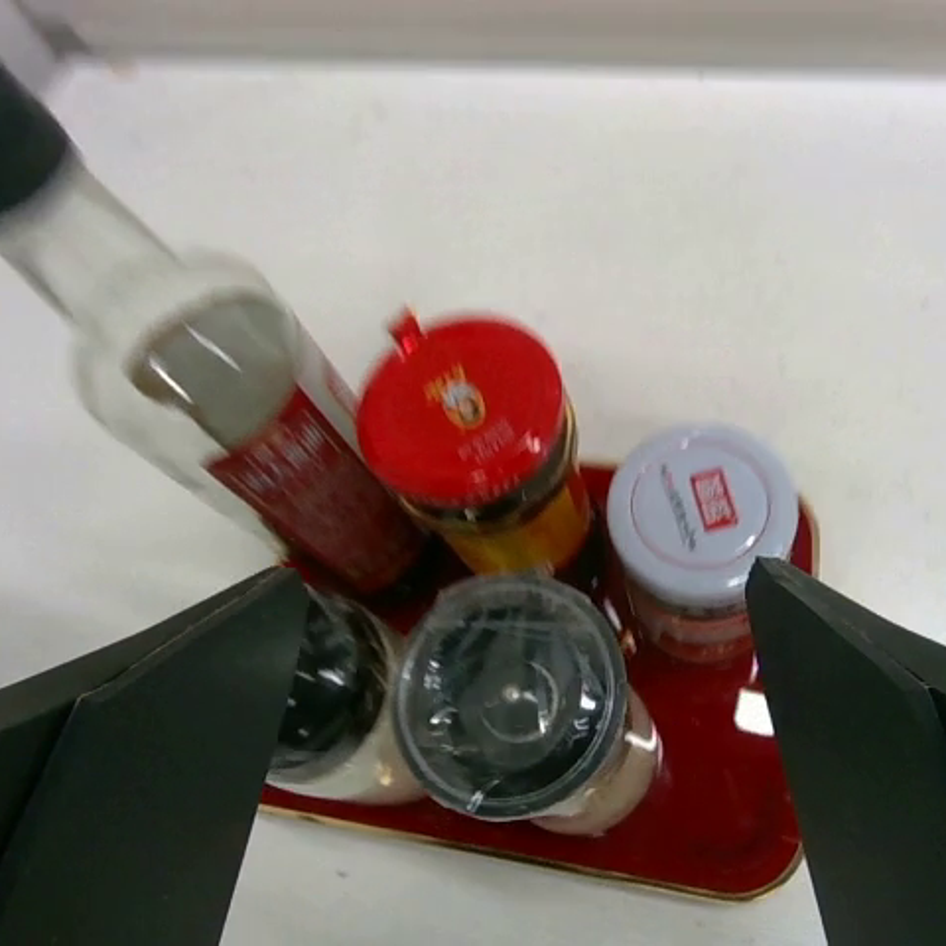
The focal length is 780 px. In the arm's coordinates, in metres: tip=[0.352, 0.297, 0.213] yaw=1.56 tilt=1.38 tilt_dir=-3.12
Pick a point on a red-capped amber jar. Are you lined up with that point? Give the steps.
Red-capped amber jar: at (464, 414)
Where the gripper would land, going straight down: (572, 661)
Offset right in the image ≈ -0.031 m
Offset up in the image ≈ 0.075 m
Image right, in the arm's axes = (cos(yaw), sin(yaw)) = (cos(1.56), sin(1.56)) = (0.011, 1.000)
Image up, in the arm's axes = (-sin(yaw), cos(yaw)) = (-1.000, 0.011)
Move = offset right * image right + offset up * image up = -0.031 * (0.011, 1.000) + 0.075 * (-1.000, 0.011) = (-0.075, -0.030) m
Goal = tip + move = (0.352, 0.297) + (-0.075, -0.030) = (0.277, 0.267) m
Distance to move = sqrt((-0.075)^2 + (-0.030)^2) = 0.081 m
Lined up (within 0.02 m)? 0.081 >= 0.02, so no
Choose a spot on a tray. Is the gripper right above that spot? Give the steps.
Tray: at (714, 832)
Where the gripper would land, going straight down: (572, 661)
Offset right in the image ≈ 0.031 m
Offset up in the image ≈ -0.031 m
Image right, in the arm's axes = (cos(yaw), sin(yaw)) = (cos(1.56), sin(1.56)) = (0.011, 1.000)
Image up, in the arm's axes = (-sin(yaw), cos(yaw)) = (-1.000, 0.011)
Move = offset right * image right + offset up * image up = 0.031 * (0.011, 1.000) + (-0.031) * (-1.000, 0.011) = (0.031, 0.031) m
Goal = tip + move = (0.352, 0.297) + (0.031, 0.031) = (0.383, 0.328) m
Distance to move = sqrt(0.031^2 + 0.031^2) = 0.044 m
Lined up (within 0.02 m)? 0.044 >= 0.02, so no
